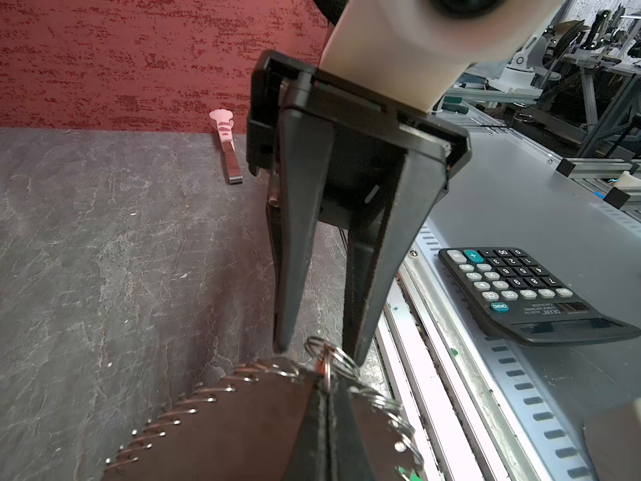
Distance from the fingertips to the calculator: 0.256 meters.
